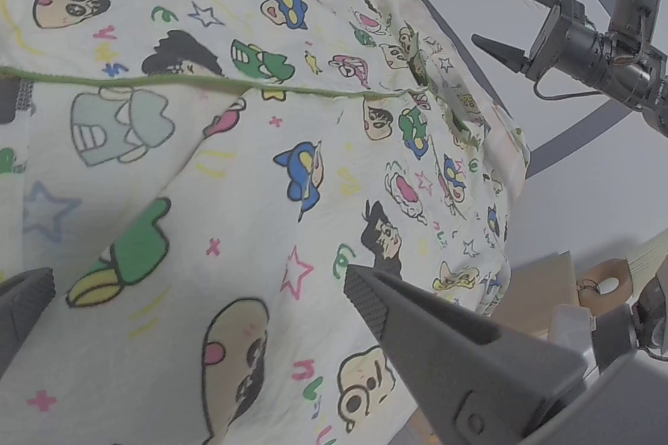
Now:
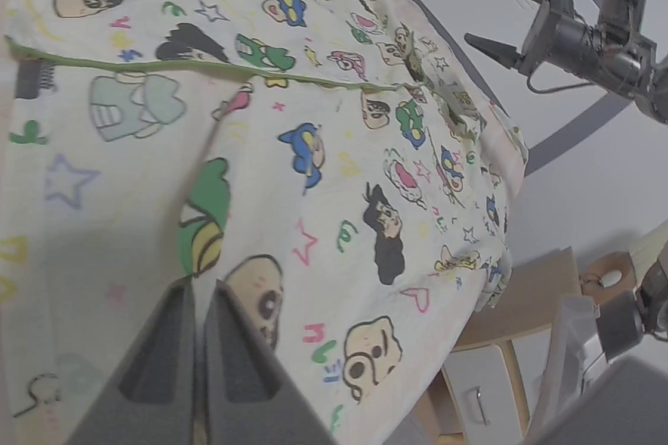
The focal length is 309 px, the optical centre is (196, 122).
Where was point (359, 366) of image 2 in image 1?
[355, 400]
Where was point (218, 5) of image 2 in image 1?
[213, 7]
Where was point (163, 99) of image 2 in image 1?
[150, 118]
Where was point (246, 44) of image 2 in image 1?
[242, 51]
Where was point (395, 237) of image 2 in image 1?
[393, 258]
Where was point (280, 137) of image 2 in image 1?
[276, 159]
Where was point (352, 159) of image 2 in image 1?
[351, 175]
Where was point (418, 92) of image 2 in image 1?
[422, 97]
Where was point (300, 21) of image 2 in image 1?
[300, 23]
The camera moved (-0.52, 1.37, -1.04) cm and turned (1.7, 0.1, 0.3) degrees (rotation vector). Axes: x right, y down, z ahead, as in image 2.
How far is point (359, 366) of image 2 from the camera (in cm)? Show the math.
In image 1: (355, 400)
Lens distortion: too large to triangulate
Depth by eye ≈ 10.7 cm
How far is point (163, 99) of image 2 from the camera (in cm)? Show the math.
In image 1: (150, 118)
Lens distortion: small
Without the rotation = (150, 118) rotated by (-1.7, -0.1, -0.3) degrees = (149, 127)
Parallax in y = 127 - 99 = 28 px
Pixels from centre = 127 - 122 = 5 px
Depth = (focal length * move down - pixels from centre * move ahead) / parallax = (309 * 1.37 - 5 * (-1.04)) / 28 = (423.33 - (-5.2)) / 28 = 428.53 / 28 = 15.3 cm
